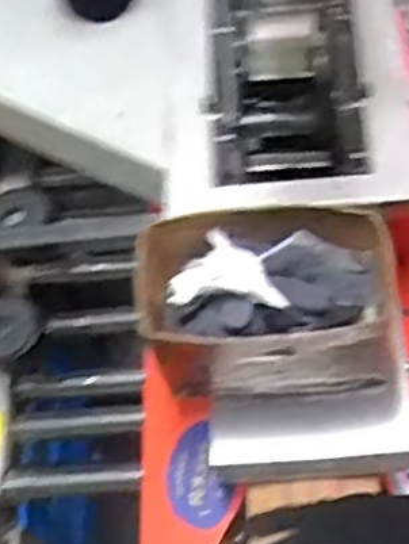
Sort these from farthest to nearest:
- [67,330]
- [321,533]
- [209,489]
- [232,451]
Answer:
[67,330], [232,451], [209,489], [321,533]

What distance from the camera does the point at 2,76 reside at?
0.877 meters

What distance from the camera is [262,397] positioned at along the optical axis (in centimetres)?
73.4

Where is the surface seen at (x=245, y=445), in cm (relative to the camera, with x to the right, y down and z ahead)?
(4.2, 17.9, 84.8)

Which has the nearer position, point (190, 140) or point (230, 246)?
point (230, 246)

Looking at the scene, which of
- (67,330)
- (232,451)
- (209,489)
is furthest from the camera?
(67,330)

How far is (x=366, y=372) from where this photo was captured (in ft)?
2.274

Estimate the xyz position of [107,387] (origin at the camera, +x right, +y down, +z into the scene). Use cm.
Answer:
(-10.4, 12.6, 90.8)

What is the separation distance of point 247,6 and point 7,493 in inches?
20.98

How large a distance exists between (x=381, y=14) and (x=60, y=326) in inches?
19.13

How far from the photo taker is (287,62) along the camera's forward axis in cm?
78.6

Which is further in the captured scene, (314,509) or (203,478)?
(203,478)

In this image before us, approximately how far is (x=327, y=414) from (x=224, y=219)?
0.201 m

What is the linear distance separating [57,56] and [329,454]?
19.16 inches

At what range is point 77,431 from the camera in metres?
0.887

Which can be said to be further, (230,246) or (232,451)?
(232,451)

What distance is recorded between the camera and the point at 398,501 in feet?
2.097

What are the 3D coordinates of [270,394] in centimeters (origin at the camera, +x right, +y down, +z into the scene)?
(5.8, 10.8, 73.0)

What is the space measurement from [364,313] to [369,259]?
4.8 centimetres

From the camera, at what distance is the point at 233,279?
0.666 m

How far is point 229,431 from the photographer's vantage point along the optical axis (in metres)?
0.778

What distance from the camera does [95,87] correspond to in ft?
2.800

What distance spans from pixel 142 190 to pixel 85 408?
242 millimetres
